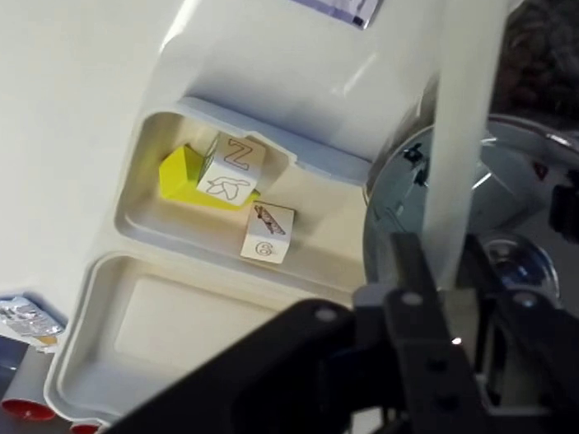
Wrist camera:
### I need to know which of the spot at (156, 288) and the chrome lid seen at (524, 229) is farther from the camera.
spot at (156, 288)

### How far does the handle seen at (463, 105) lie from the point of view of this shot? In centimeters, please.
13.2

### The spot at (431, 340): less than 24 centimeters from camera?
yes

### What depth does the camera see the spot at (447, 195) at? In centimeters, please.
14.4

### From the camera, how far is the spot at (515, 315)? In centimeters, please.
12.0

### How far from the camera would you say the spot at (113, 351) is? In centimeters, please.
51.3

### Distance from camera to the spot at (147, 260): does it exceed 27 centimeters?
yes

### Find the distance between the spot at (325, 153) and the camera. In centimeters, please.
37.2

